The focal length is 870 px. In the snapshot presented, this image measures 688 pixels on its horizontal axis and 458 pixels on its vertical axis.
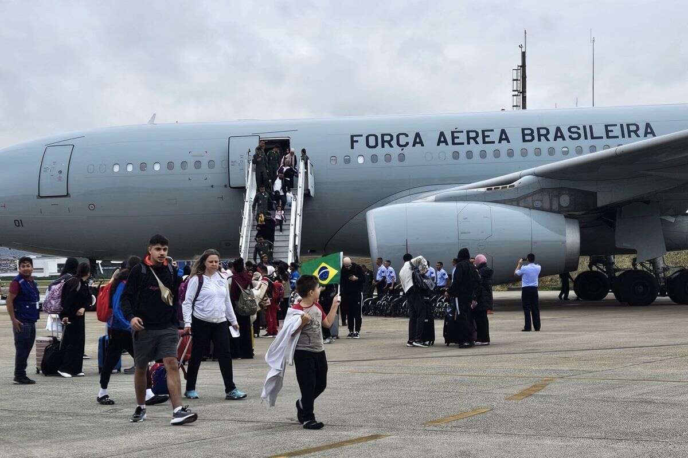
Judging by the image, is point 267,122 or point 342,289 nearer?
point 342,289

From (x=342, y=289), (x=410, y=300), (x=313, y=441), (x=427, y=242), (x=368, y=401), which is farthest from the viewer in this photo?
(x=427, y=242)

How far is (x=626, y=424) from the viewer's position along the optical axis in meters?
6.32

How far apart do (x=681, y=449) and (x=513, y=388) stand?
2.80 metres

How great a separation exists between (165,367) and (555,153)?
1537cm

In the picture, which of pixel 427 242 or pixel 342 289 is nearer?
pixel 342 289

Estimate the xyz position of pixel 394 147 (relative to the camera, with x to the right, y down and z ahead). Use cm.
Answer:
(122, -196, 2098)

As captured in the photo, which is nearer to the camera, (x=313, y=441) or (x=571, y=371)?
(x=313, y=441)

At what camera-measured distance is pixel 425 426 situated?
21.5 ft

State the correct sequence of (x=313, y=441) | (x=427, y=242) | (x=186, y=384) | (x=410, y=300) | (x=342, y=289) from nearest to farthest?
(x=313, y=441) < (x=186, y=384) < (x=410, y=300) < (x=342, y=289) < (x=427, y=242)

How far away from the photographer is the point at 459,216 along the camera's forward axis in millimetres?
18750

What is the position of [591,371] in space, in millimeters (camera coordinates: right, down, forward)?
(2594, 1496, 9102)

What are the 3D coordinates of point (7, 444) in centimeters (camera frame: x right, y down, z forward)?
(-244, 157, 632)

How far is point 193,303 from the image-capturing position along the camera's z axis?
8.58 m

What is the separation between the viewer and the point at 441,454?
559 cm

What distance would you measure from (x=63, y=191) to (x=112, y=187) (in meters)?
1.20

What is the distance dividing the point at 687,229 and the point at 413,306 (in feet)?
34.8

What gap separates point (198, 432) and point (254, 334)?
9394mm

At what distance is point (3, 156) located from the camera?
21.8 meters

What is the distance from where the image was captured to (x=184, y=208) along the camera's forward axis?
21.2 meters

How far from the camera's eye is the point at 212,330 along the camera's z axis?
8602mm

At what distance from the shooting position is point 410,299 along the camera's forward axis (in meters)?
13.2

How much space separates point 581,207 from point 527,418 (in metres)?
13.7
